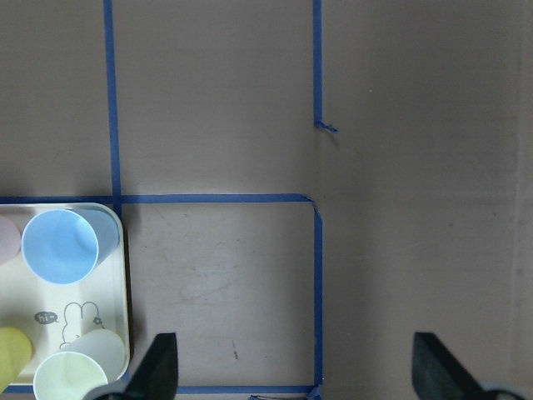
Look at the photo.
The range from the camera to the white cup located at column 62, row 377 is 17.0 inches.
With respect to the fingers, the white cup located at column 62, row 377 is located on the left.
In tool coordinates, the vertical delta from the gripper's pointing axis to the white cup located at column 62, row 377 is 6.7 inches down.
